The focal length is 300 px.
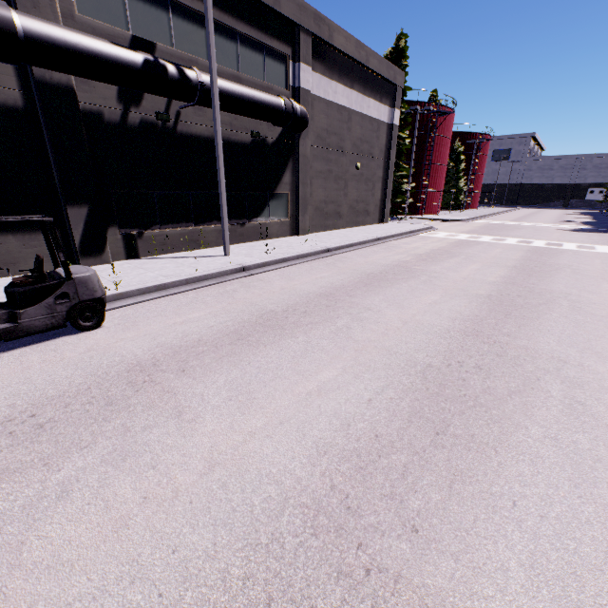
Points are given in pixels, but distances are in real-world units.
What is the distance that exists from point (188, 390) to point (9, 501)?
1977 millimetres

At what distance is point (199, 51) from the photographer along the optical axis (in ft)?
38.4

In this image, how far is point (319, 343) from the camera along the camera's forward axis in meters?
5.79

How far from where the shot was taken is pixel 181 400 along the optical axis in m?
4.17

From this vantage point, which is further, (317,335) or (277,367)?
(317,335)

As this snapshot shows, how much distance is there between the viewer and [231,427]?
3.71 meters

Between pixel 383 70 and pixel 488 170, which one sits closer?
pixel 383 70

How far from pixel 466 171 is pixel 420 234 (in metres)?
40.5

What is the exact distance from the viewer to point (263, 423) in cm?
378

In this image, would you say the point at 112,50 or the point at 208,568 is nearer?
the point at 208,568

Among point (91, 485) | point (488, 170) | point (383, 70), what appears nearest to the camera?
point (91, 485)

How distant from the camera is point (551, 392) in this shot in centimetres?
442

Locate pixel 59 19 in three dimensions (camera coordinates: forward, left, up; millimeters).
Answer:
(8375, 6739, 7838)

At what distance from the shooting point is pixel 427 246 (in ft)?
54.4

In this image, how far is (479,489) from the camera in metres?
2.96

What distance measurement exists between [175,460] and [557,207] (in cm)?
9216

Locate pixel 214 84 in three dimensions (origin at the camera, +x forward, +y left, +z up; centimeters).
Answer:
(1017, 300, 736)

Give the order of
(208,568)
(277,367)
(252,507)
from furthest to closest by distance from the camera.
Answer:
(277,367)
(252,507)
(208,568)

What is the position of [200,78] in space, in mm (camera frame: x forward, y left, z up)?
(10398, 3526, 7718)

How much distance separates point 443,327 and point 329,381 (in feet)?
10.9

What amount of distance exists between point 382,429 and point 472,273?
9.43 meters

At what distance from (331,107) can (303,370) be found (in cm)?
1820

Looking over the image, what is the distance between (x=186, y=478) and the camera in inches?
120
